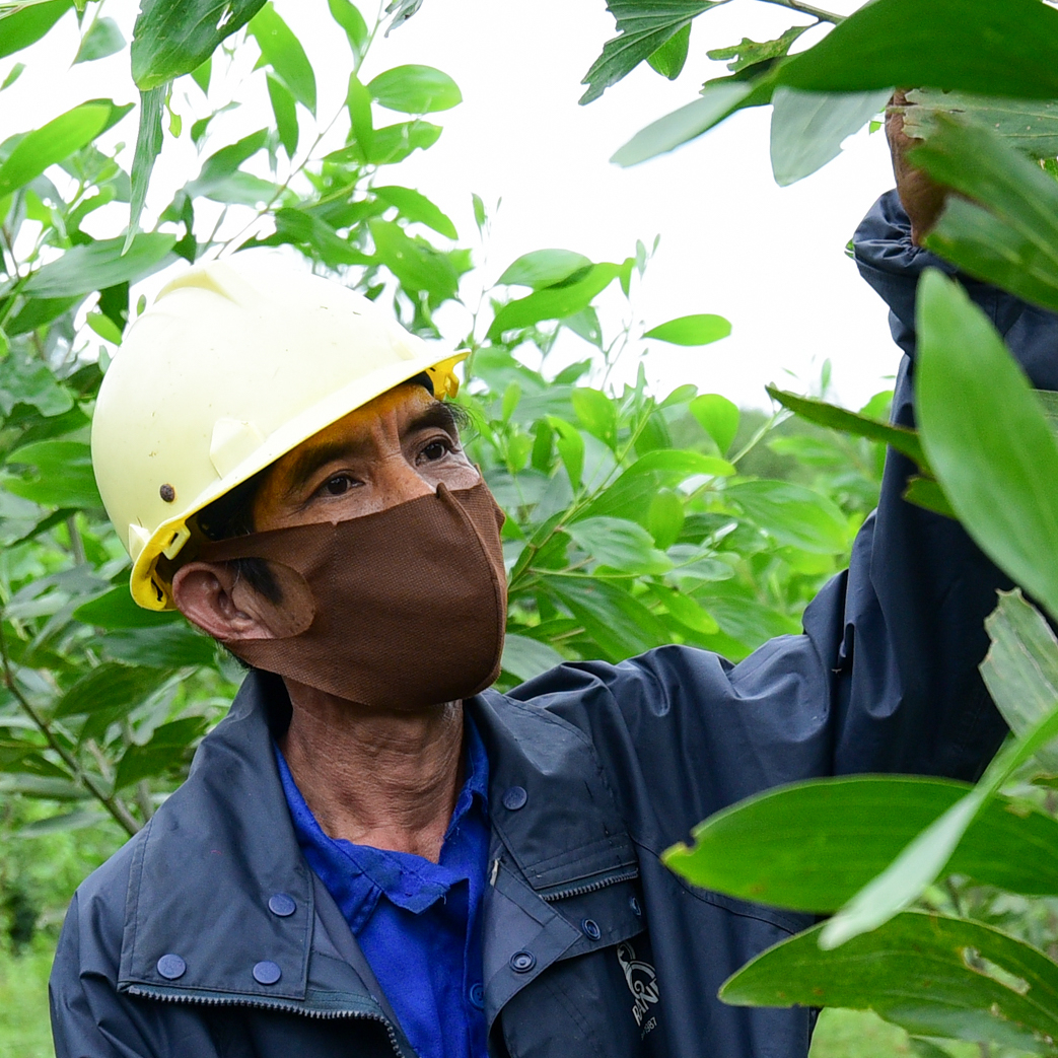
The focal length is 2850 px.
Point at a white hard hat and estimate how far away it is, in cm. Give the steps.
Position in the image: (234, 391)
Edges: (100, 491), (362, 296)
Apparent span = sqrt((362 - 100)**2 + (491 - 296)**2) = 327 px
True span ~ 22.5 cm
Distance from the camera = focal length * true span / apparent span = 2850 * 22.5 / 327 = 196.1 cm
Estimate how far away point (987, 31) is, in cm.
113.8
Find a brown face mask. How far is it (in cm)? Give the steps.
Position in the image: (390, 597)
Edges: (237, 646), (502, 576)
Apparent span = sqrt((502 - 237)**2 + (646 - 576)**2) = 274 px
True span ~ 18.6 cm
Distance from the camera = focal length * true span / apparent span = 2850 * 18.6 / 274 = 193.5 cm
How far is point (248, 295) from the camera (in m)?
1.99
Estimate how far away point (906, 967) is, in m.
1.17
